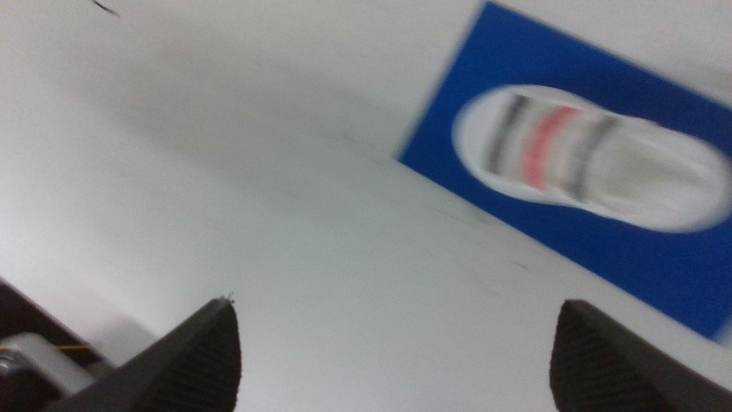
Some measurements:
Q: Identify whether the shoe located at x=589, y=157 is left or right of the gripper in the image.
A: The shoe located at x=589, y=157 is positioned to the gripper's right.
Q: From this vantage point, how far off is the shoe located at x=589, y=157?
A: In this image, the depth of the shoe located at x=589, y=157 is roughly 23.1 cm.
Q: How far above or below the gripper's pointing line is the shoe located at x=589, y=157 in the wrist camera image?
A: To bring the jaws onto the shoe located at x=589, y=157 vertically in the wrist view, the gripper should travel 1.3 cm up.
